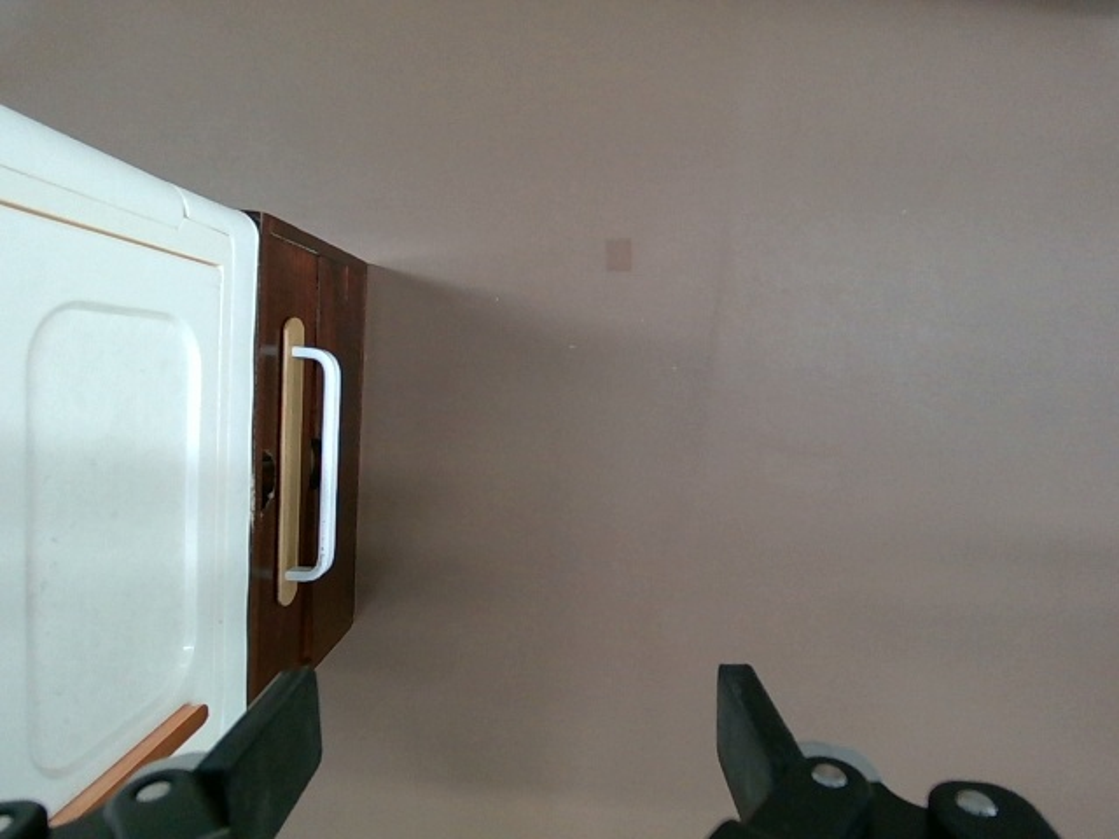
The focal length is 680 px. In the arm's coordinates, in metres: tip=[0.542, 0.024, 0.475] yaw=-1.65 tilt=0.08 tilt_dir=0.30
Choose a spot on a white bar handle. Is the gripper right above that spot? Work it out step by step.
White bar handle: at (333, 374)
Where the gripper would land: (564, 440)
Gap right in the picture ≈ -0.160 m
Gap up in the picture ≈ 0.064 m
Picture right, in the arm's axes = (cos(yaw), sin(yaw)) = (cos(-1.65), sin(-1.65)) = (-0.079, -0.997)
Picture up, in the arm's axes = (-sin(yaw), cos(yaw)) = (0.997, -0.079)
Move = gap right × picture right + gap up × picture up = -0.160 × (-0.079, -0.997) + 0.064 × (0.997, -0.079) = (0.076, 0.154) m
Target = tip + move = (0.542, 0.024) + (0.076, 0.154) = (0.618, 0.178) m
Length of the move = √(0.076² + 0.154²) = 0.172 m
Lined up (within 0.02 m)? 0.172 ≥ 0.02, so no
